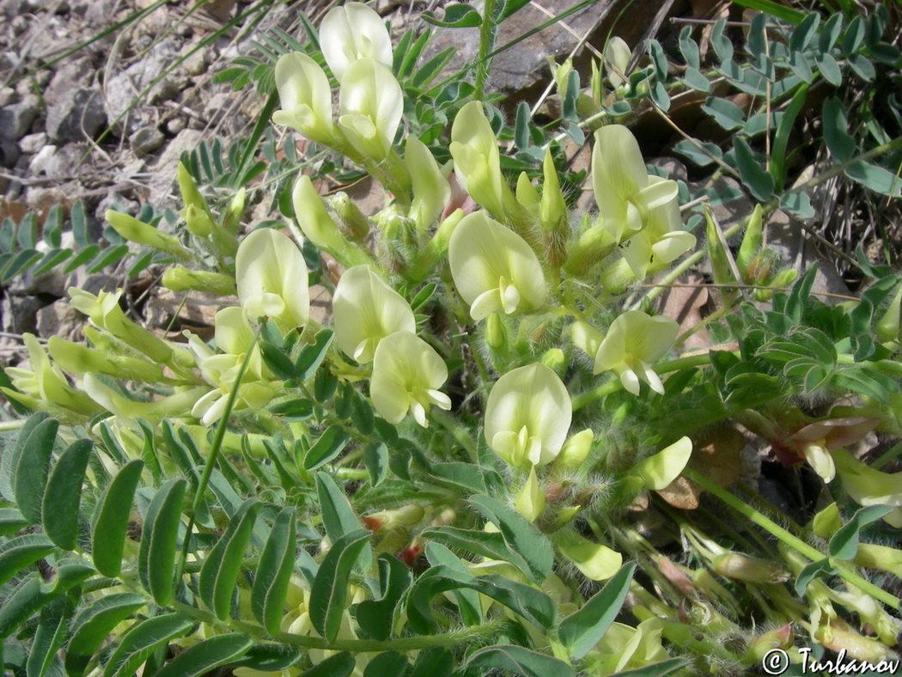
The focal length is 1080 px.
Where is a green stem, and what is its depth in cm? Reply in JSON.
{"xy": [213, 456], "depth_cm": 16.8}
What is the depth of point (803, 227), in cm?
27.0
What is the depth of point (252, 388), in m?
0.190
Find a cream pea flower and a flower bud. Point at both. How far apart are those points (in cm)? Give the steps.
Cream pea flower: pixel (627, 184), depth ≈ 19.0 cm
Flower bud: pixel (553, 214), depth ≈ 19.1 cm
Offset across the image ≈ 1.4 cm
Depth offset = 19.1 - 19.0 = 0.1 cm
Straight-line distance = √(offset across the image² + depth offset²) = √(1.4² + 0.1²) = 1.4 cm
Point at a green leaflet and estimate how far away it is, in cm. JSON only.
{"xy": [161, 539], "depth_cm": 16.4}
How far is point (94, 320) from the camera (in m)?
0.212
